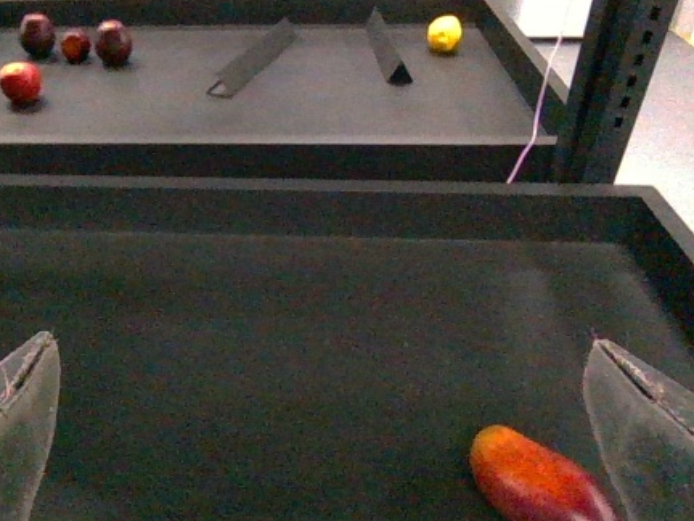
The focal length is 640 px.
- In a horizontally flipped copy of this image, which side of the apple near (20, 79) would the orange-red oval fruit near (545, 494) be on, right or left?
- left
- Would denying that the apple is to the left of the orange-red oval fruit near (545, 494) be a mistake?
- yes
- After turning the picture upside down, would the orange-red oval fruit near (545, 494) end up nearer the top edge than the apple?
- yes
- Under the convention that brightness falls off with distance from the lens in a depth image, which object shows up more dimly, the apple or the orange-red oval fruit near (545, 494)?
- the apple
